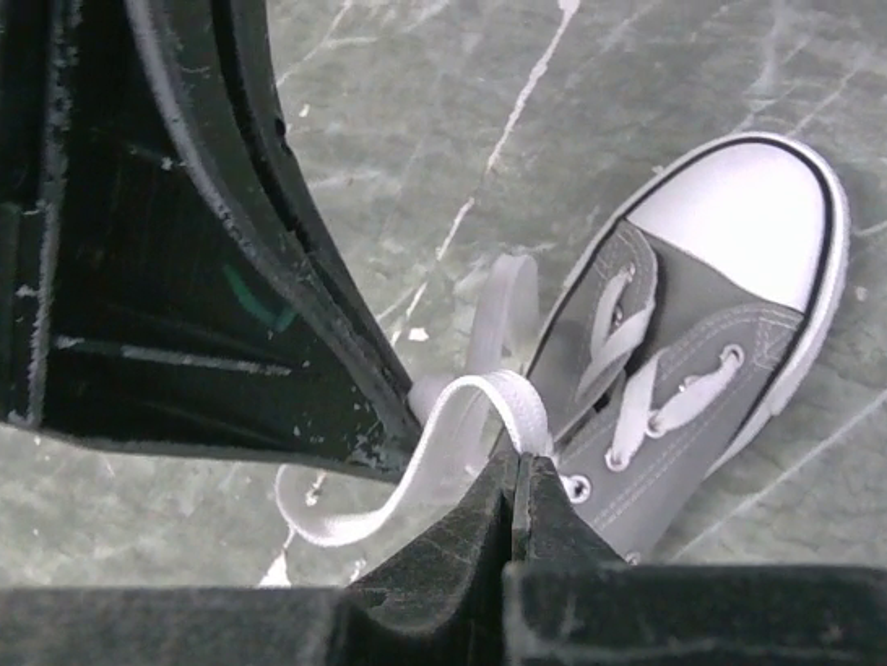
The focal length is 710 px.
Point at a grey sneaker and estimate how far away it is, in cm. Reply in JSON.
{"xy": [683, 333], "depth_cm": 22.6}
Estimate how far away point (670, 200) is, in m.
0.24
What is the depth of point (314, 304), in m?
0.14
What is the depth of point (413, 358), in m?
0.30
